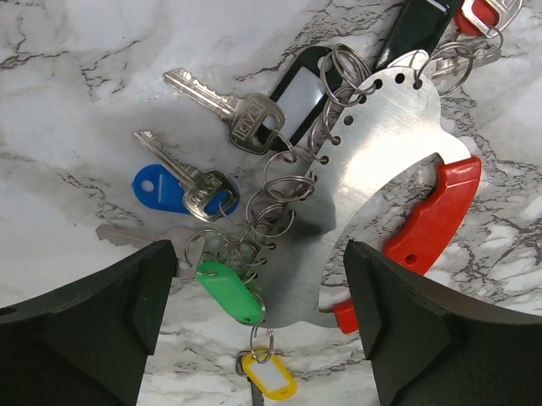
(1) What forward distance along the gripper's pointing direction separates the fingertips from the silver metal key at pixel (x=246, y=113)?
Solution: 0.043m
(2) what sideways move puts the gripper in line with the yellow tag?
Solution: right by 0.004m
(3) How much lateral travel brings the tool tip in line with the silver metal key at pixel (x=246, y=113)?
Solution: left by 0.005m
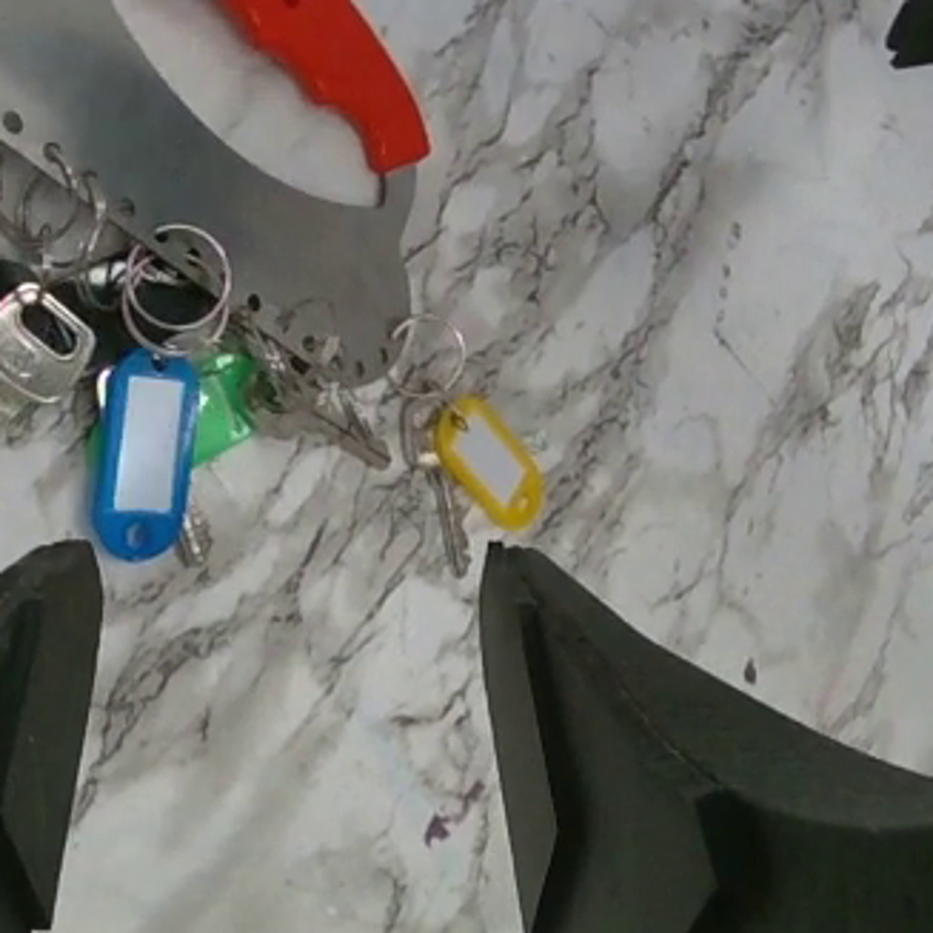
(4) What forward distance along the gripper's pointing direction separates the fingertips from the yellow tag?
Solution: 0.118m
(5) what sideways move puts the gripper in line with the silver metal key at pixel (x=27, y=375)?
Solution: left by 0.060m
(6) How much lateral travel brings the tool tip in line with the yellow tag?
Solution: right by 0.049m
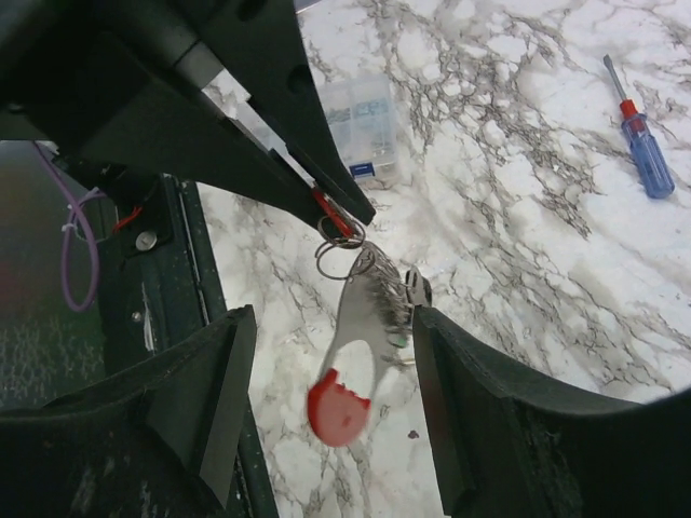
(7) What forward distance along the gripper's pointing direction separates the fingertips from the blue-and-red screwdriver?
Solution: 0.272m
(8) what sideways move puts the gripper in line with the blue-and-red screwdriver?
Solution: right by 0.313m
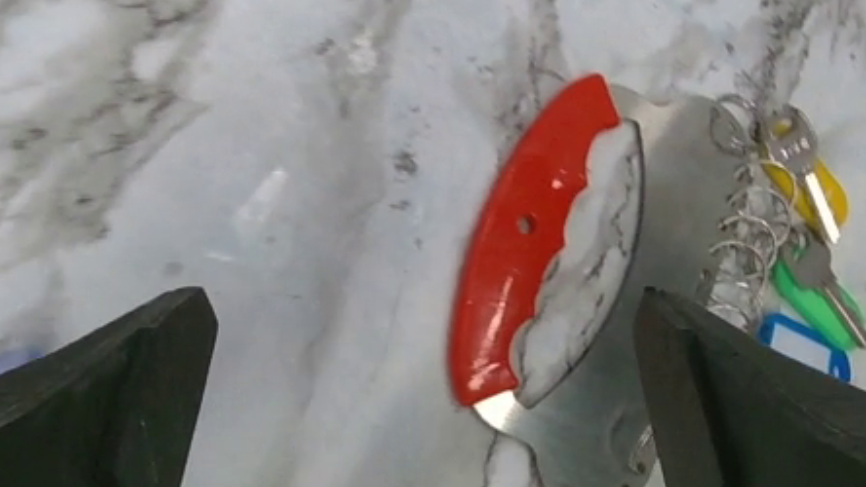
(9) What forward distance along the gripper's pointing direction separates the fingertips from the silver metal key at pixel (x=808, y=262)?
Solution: 0.089m
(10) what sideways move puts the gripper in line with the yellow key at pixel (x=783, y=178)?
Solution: right by 0.131m
